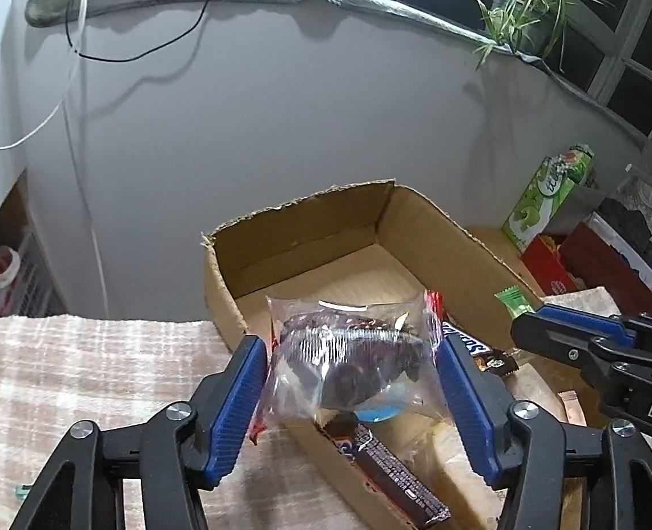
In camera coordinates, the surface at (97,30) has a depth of 13 inches.
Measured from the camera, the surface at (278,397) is 4 inches away.
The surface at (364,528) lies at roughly 6 inches from the camera.
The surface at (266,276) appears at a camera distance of 9 inches.
